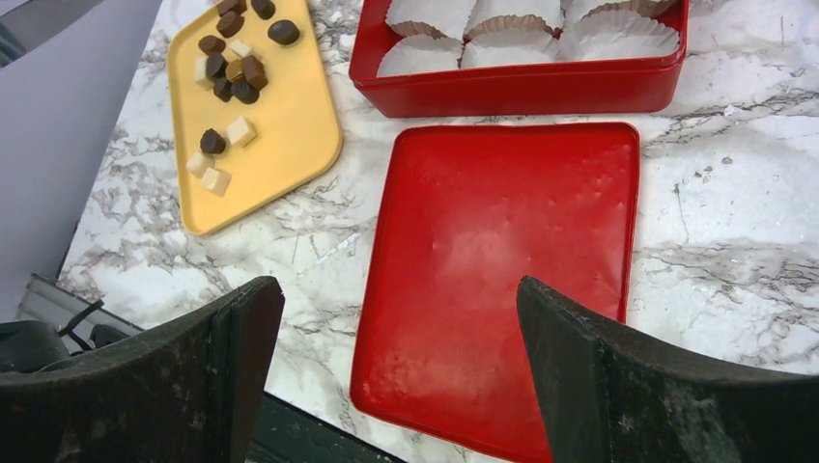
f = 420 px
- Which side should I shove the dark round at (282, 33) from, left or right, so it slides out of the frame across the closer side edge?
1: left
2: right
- 2
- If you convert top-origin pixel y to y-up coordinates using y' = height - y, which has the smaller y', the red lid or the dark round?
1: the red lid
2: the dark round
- 1
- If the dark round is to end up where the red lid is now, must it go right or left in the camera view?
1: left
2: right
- 2
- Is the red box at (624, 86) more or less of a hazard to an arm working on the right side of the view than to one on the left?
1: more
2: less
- 1
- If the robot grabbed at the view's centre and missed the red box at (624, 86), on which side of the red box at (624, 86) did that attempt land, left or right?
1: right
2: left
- 2
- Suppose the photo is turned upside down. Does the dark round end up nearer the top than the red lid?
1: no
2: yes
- 1
